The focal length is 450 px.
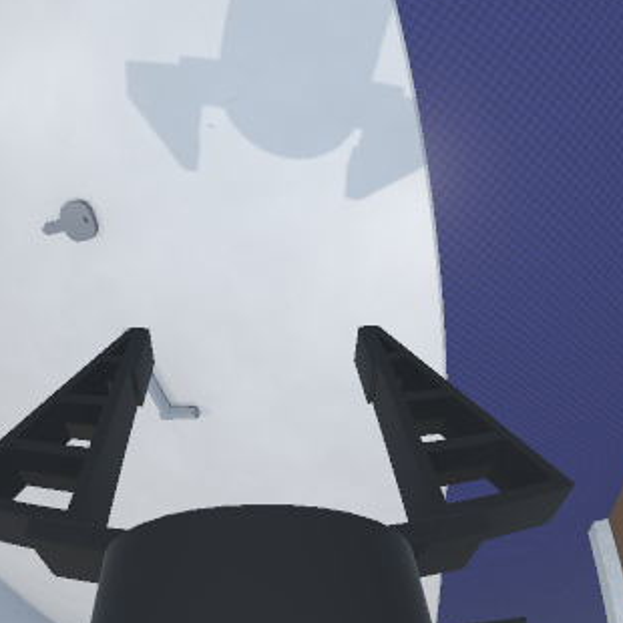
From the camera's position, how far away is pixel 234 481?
34.4 centimetres

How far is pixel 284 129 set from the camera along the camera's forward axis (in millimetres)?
196

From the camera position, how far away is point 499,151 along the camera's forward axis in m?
0.756

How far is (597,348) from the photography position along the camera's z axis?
3.122ft

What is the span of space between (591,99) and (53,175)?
2.893 ft

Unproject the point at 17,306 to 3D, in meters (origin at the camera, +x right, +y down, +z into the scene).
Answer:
(-0.219, 0.003, 0.285)

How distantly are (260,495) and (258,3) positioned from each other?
0.344 metres

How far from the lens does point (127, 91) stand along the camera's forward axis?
19.3 cm

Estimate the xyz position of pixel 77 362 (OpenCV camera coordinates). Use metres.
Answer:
(-0.173, 0.043, 0.303)

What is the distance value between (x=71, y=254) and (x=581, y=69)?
87.0 cm

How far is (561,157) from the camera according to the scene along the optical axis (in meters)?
0.741

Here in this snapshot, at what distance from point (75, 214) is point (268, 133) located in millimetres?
126

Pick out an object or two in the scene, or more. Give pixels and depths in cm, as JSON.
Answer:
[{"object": "hex key", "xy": [167, 406], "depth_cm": 30.1}]

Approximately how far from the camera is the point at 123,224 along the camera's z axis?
0.770 feet

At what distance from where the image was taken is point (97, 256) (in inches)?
9.81
